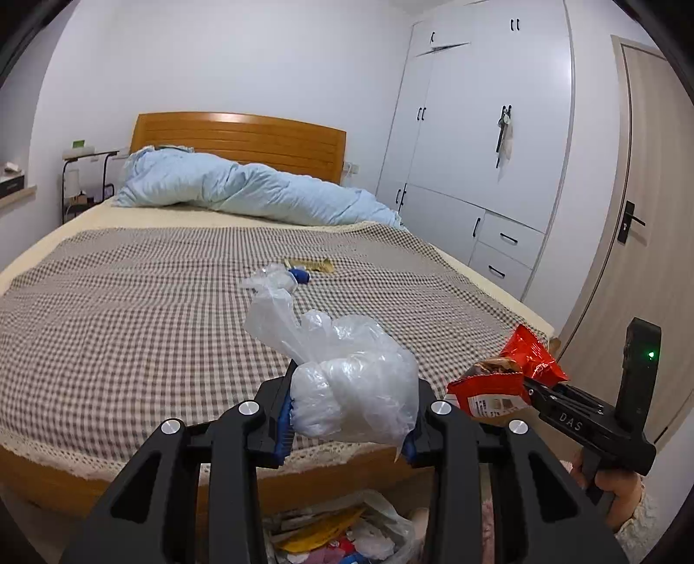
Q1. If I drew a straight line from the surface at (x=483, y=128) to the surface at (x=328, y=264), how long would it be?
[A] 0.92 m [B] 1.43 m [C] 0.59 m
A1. B

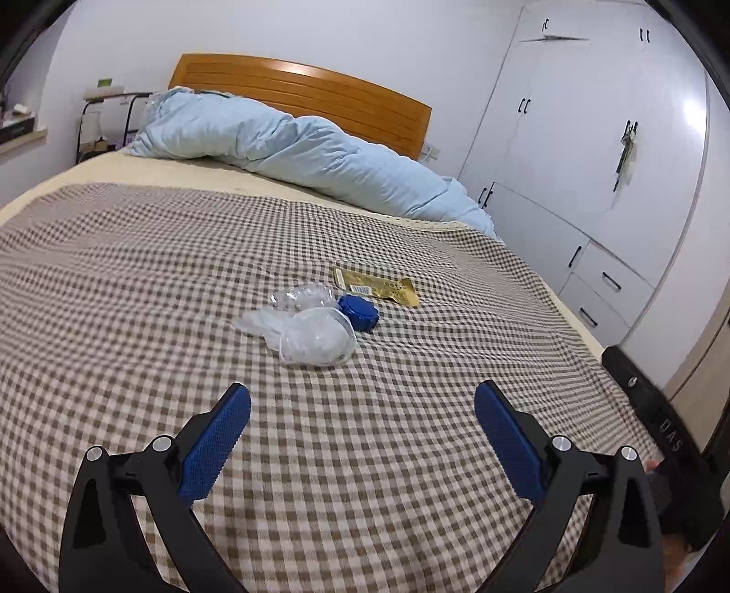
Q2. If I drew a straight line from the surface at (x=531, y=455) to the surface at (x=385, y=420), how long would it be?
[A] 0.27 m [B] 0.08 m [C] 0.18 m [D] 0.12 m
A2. C

